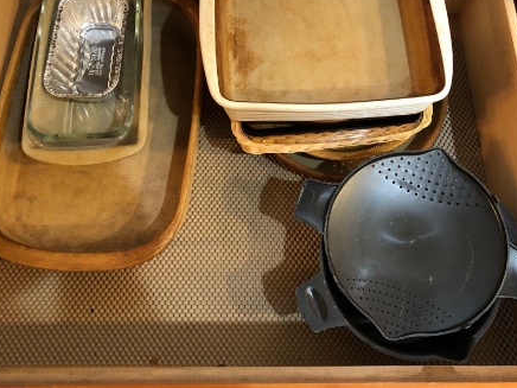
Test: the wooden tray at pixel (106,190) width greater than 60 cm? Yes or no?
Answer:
no
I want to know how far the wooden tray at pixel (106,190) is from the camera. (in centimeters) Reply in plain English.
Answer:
The camera is 116.2 cm from the wooden tray at pixel (106,190).
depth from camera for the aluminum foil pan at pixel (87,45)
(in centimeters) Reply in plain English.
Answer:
Depth: 121.7 cm.
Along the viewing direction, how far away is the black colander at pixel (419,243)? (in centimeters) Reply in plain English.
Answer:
Roughly 108.7 cm.
